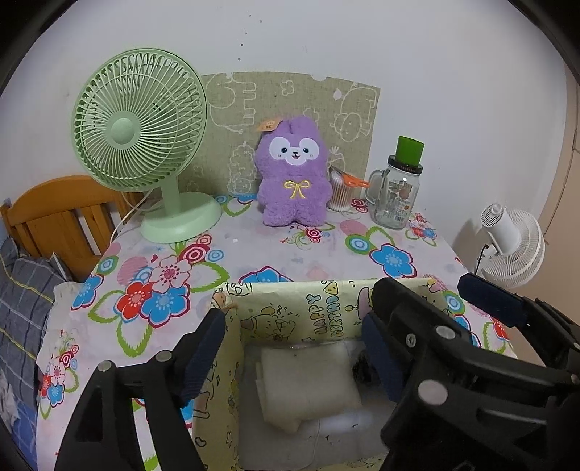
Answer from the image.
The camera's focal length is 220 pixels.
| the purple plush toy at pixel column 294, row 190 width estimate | 12 cm |
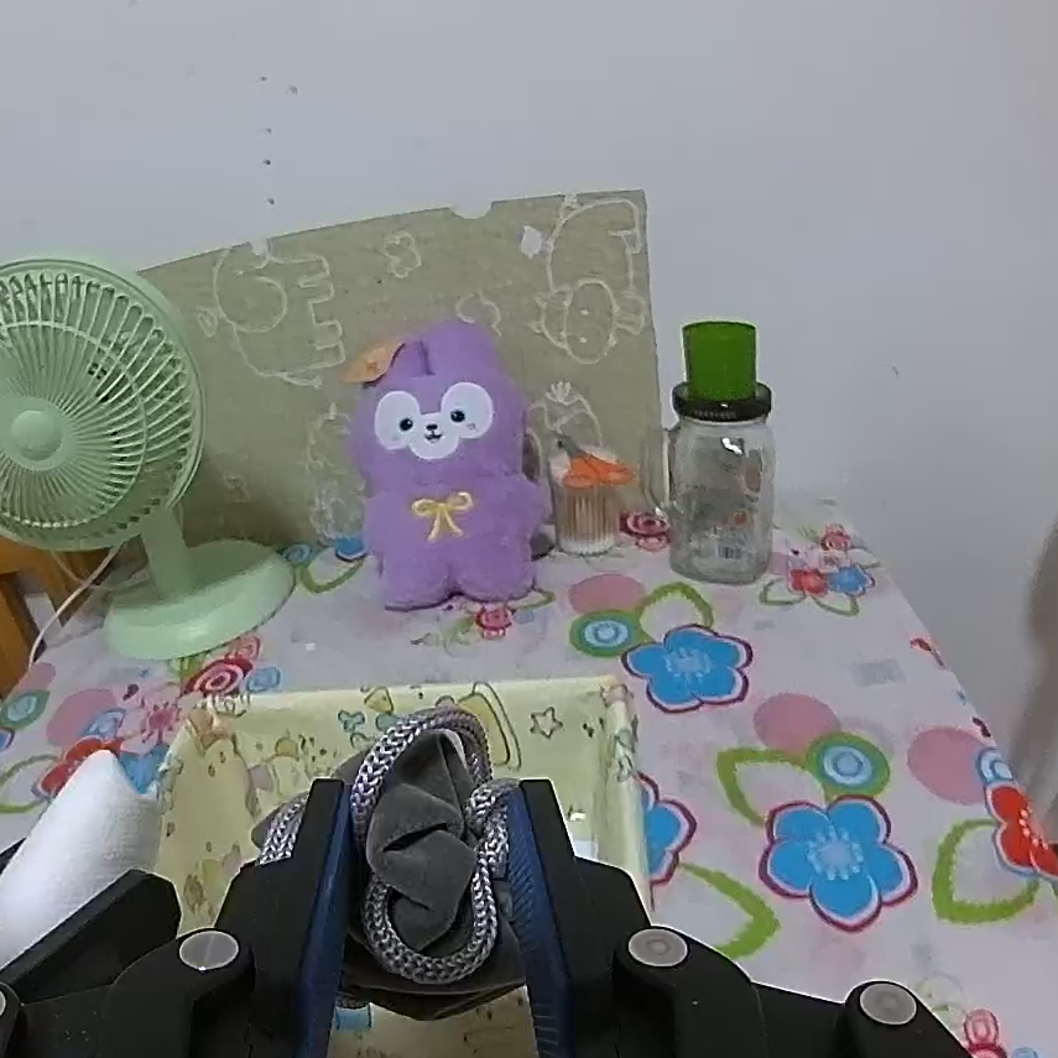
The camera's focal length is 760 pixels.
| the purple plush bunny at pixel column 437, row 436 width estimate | 12 cm |
